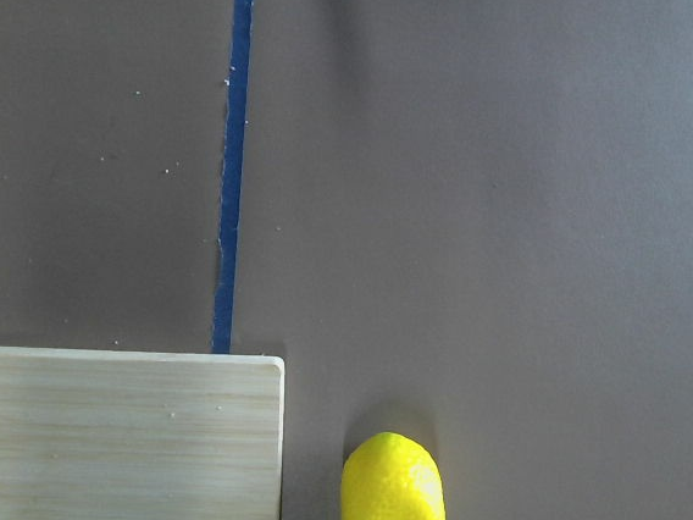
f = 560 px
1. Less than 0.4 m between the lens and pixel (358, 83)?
yes
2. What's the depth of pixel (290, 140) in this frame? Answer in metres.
Around 0.303 m.
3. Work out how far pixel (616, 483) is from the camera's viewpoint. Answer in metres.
Roughly 0.322 m from the viewpoint.
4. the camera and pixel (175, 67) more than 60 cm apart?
no
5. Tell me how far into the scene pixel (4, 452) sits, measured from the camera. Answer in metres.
I'd say 0.299 m.
